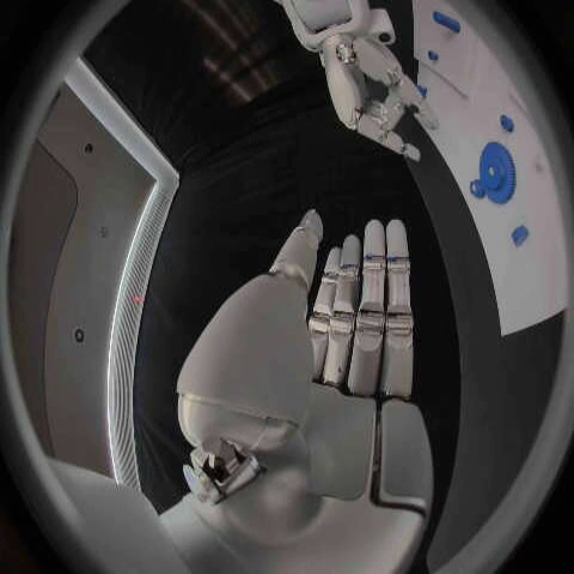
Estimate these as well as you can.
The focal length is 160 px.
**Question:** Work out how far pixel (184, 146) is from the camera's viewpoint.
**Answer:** 114.7 centimetres.

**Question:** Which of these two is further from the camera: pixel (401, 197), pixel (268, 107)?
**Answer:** Pixel (268, 107).

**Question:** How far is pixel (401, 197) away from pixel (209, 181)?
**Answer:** 129.5 centimetres.

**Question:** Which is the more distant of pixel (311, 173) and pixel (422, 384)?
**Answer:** Pixel (311, 173).

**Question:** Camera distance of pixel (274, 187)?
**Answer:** 84.6 centimetres.

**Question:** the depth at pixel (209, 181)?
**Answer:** 110.7 centimetres.

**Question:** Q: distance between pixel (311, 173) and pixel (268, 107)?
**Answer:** 82.6 centimetres.

